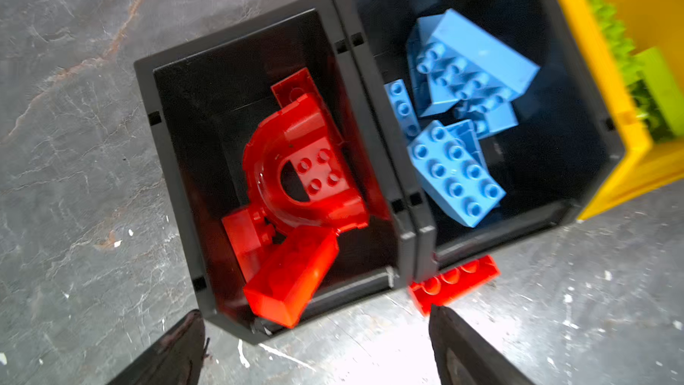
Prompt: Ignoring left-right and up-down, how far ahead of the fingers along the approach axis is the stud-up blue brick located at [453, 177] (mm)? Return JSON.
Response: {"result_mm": 87}

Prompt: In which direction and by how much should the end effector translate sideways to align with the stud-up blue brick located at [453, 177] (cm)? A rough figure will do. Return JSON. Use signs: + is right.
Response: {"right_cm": 9}

